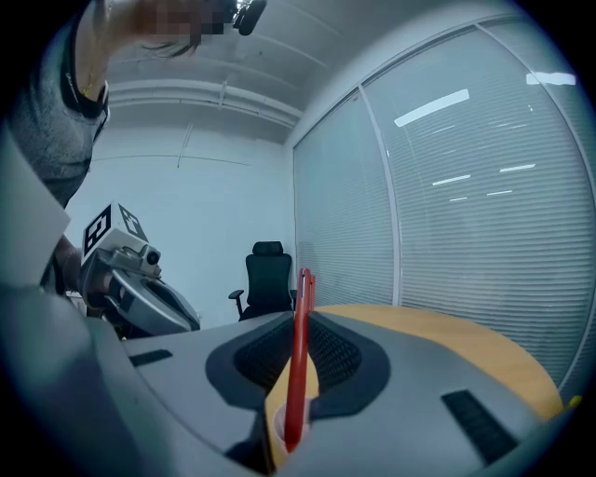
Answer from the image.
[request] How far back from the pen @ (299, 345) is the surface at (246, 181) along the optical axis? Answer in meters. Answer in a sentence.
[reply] The depth gap between the pen @ (299, 345) and the farther surface at (246, 181) is 1.52 metres.
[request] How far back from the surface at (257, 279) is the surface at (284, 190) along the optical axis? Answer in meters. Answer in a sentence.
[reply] The depth gap between the surface at (257, 279) and the farther surface at (284, 190) is 0.35 metres.
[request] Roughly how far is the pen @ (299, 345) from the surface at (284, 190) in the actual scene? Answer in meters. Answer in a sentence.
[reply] Measured in 3D, the distance from the pen @ (299, 345) to the surface at (284, 190) is 1.92 metres.
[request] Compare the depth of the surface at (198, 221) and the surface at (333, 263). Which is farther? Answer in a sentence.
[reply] Between the surface at (198, 221) and the surface at (333, 263), the object deeper in the scene is the surface at (198, 221).
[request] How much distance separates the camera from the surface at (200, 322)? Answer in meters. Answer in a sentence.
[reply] Measured from the camera, the surface at (200, 322) is 1.26 metres away.
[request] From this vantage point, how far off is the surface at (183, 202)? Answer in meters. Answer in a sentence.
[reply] Judging by eye, the surface at (183, 202) is 1.27 metres from the camera.
